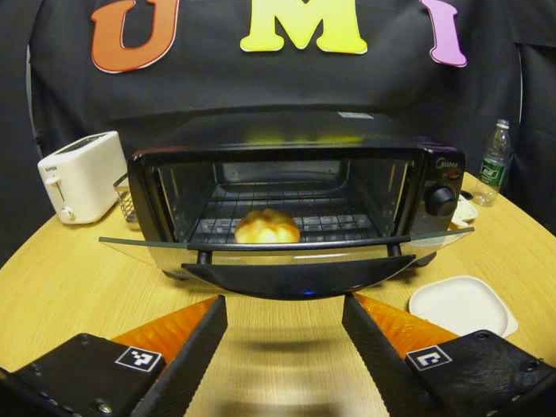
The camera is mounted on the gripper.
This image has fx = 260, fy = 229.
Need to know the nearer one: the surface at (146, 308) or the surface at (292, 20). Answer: surface at (146, 308)
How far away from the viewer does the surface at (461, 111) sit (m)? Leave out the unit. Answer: 0.563
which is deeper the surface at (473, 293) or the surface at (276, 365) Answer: surface at (473, 293)
